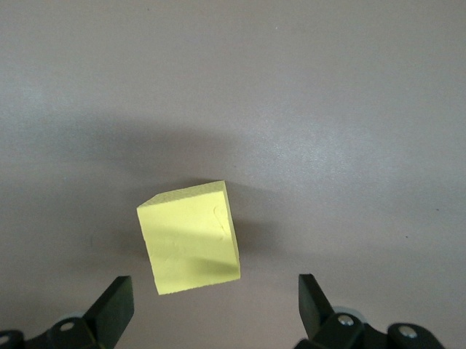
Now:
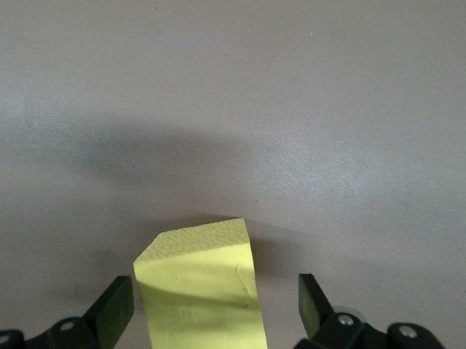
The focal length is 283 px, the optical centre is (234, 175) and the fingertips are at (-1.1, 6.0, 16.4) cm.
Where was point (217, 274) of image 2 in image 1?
[199, 214]
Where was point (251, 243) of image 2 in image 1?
[231, 201]
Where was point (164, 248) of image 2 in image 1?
[160, 199]
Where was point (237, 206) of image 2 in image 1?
[218, 171]
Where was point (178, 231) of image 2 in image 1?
[171, 191]
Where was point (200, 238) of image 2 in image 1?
[188, 193]
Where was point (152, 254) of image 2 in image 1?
[150, 203]
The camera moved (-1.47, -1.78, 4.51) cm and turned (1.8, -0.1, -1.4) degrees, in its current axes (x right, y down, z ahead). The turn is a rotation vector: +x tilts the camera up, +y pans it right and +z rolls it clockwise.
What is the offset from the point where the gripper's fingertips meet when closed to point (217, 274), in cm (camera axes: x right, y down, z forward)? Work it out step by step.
Same point in image 1: (199, 214)
Lens distortion: small
Corrected for the turn = (199, 214) rotated by (-1.8, 0.1, 1.4) degrees = (198, 222)
Disparity in y = 222 - 274 = -52 px
Pixels from centre = 222 - 175 = 47 px
Depth = (focal length * move down - pixels from centre * move ahead) / disparity = (283 * (-1.78) - 47 * 4.51) / (-52) = (-503.74 - 211.97) / (-52) = -715.71 / (-52) = 13.8 cm
Right of the camera = (x - centre x) * depth / focal length = (217 - 234) * 13.8 / 283 = -0.8 cm
Down from the camera = (y - centre y) * depth / focal length = (274 - 175) * 13.8 / 283 = 4.8 cm
Offset = (right, down, depth) - fingertips = (-0.8, 4.8, 13.8) - (-1.1, 6.0, 16.4) = (0.3, -1.2, -2.6) cm
Between the fingers? maybe
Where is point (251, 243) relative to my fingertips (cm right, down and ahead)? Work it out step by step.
Same point in image 1: (231, 201)
Lens distortion: small
Corrected for the turn = (231, 201) rotated by (-1.8, 0.1, 1.4) degrees = (231, 210)
Disparity in y = 210 - 243 = -33 px
Pixels from centre = 210 - 175 = 35 px
Depth = (focal length * move down - pixels from centre * move ahead) / disparity = (283 * (-1.78) - 35 * 4.51) / (-33) = (-503.74 - 157.85) / (-33) = -661.59 / (-33) = 20.0 cm
Right of the camera = (x - centre x) * depth / focal length = (251 - 234) * 20.0 / 283 = 1.2 cm
Down from the camera = (y - centre y) * depth / focal length = (243 - 175) * 20.0 / 283 = 4.8 cm
Offset = (right, down, depth) - fingertips = (1.2, 4.8, 20.0) - (-1.1, 6.0, 16.4) = (2.3, -1.2, 3.6) cm
Between the fingers? no
